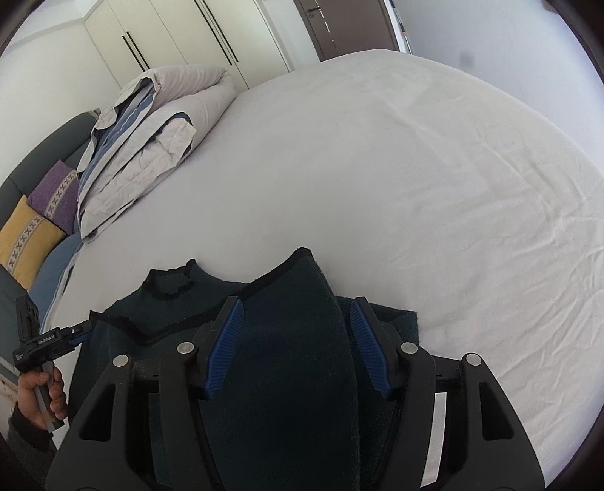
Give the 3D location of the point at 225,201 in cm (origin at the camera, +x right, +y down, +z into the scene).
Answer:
(-12.3, -6.6, 38.5)

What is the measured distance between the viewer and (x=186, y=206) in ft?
1.446

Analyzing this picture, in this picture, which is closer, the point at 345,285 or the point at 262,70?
the point at 345,285

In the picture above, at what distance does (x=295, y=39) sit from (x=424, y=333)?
2521 mm

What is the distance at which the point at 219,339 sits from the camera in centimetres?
8.4

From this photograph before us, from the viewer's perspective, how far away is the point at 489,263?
15.8 centimetres

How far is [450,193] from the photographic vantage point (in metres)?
0.221

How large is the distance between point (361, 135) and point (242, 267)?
0.926 feet

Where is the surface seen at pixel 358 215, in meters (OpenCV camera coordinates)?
(0.068, -0.027, 0.255)

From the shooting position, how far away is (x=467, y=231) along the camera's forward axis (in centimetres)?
18.6

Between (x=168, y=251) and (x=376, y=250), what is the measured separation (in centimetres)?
33.5

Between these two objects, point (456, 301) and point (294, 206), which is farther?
point (294, 206)

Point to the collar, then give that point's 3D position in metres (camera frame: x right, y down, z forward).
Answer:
[170, 281], at (-0.187, 0.061, 0.307)

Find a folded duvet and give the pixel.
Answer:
(151, 136)

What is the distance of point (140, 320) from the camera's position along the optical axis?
10.68 inches

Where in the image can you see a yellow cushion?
[25, 242]

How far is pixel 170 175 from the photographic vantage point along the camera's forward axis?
24.73 inches

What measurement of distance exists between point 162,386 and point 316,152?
37.7 cm

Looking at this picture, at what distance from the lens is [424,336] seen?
0.502ft

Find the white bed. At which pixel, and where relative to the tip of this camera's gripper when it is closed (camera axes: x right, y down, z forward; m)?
(415, 170), offset (0.149, -0.125, 0.134)

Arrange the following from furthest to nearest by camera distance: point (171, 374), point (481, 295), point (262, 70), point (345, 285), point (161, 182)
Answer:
point (262, 70), point (161, 182), point (345, 285), point (481, 295), point (171, 374)

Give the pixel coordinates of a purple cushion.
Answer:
(55, 196)
